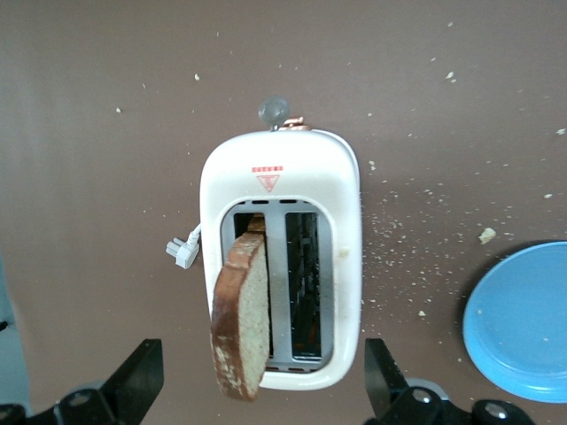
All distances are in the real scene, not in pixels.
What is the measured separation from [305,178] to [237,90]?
0.691 ft

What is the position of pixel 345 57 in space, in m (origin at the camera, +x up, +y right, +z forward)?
(0.177, 0.067, 0.382)

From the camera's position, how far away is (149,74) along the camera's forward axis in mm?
422

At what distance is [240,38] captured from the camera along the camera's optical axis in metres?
0.396

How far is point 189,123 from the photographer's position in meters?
0.426

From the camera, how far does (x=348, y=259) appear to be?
0.862 ft

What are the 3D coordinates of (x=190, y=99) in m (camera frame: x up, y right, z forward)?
(0.144, -0.117, 0.420)

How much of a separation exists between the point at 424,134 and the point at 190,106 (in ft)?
0.920

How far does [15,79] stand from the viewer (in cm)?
45.2

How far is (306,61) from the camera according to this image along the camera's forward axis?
0.390m

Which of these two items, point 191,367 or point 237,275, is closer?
point 237,275

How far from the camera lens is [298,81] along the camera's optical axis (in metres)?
0.396

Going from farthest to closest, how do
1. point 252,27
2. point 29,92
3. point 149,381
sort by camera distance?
point 29,92 > point 252,27 > point 149,381

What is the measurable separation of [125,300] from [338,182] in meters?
0.397

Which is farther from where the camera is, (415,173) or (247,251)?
(415,173)

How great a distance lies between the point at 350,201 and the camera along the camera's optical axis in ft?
0.844

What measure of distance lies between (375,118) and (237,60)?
17.4 cm

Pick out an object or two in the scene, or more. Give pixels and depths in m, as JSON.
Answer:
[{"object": "white toaster", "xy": [276, 163], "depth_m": 0.253}, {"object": "blue plate", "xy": [523, 320], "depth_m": 0.405}]
